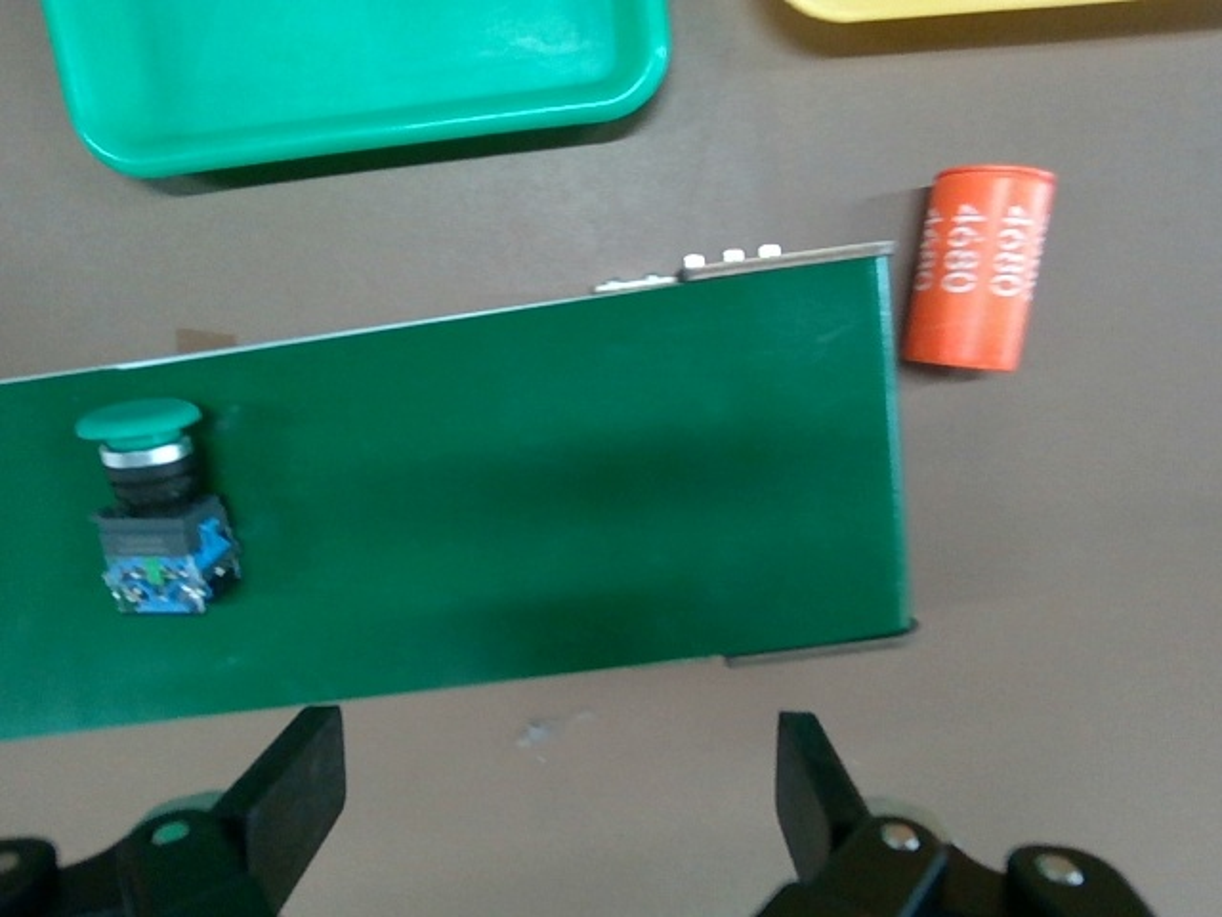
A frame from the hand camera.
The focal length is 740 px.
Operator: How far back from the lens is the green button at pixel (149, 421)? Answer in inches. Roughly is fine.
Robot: roughly 11 in
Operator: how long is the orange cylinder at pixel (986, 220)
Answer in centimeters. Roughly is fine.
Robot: roughly 8 cm
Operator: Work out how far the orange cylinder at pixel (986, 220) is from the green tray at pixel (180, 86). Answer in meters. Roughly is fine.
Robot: roughly 0.35 m
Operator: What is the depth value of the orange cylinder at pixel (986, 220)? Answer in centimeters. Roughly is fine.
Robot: roughly 30 cm
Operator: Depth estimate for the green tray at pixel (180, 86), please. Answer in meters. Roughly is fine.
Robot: roughly 0.33 m
